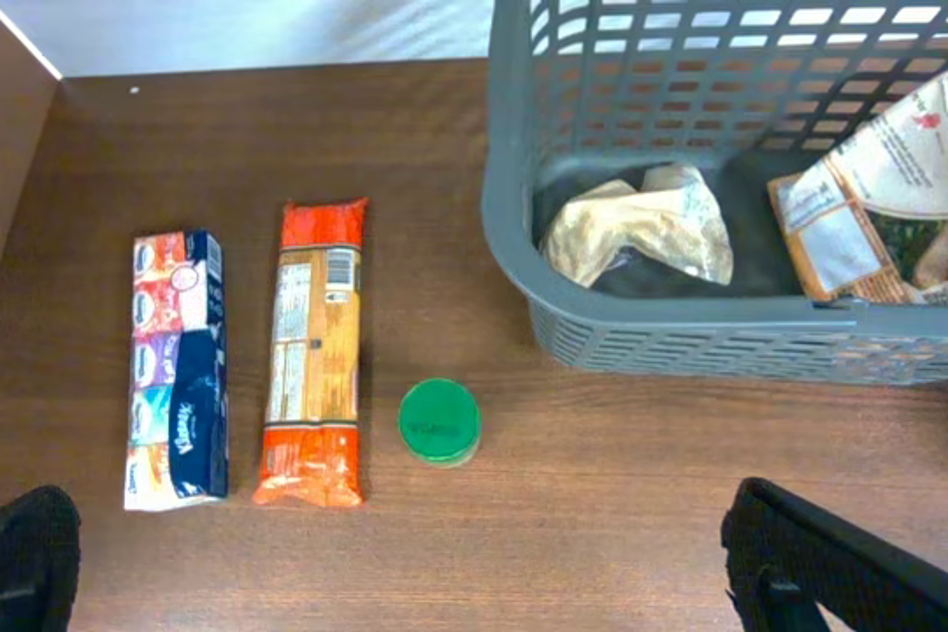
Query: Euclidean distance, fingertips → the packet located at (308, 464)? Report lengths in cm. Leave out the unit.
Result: 43.8
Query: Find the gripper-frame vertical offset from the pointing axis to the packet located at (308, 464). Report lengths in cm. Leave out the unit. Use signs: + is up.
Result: -26.8
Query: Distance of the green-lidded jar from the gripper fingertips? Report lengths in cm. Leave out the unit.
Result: 36.4
